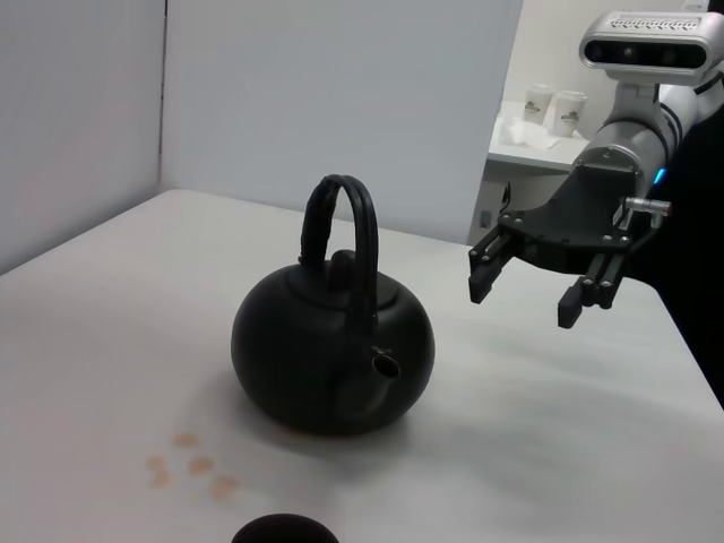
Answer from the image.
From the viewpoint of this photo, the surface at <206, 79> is 807 millimeters away.
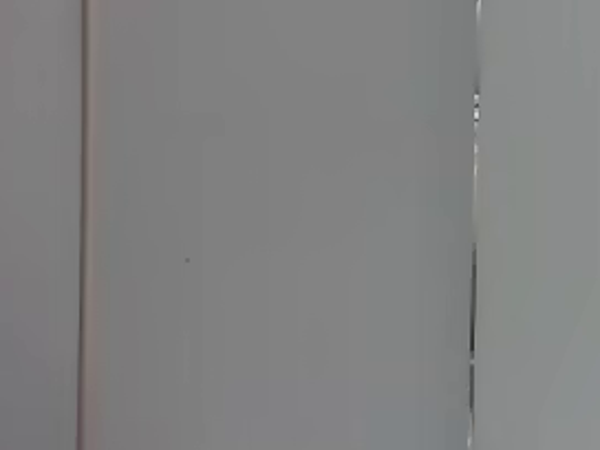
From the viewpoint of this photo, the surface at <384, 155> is 860 millimeters away.
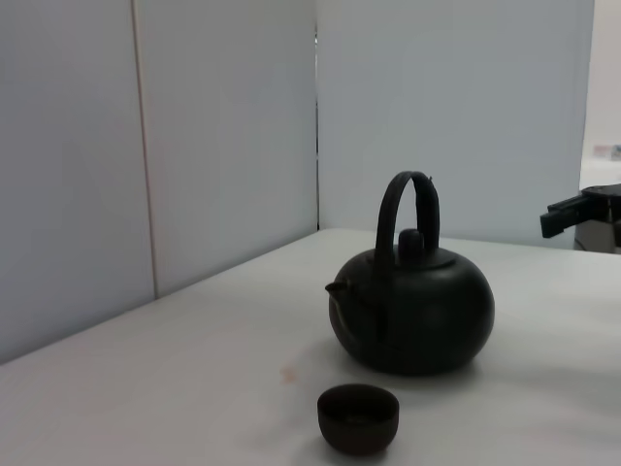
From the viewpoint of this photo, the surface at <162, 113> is 654 millimeters away.
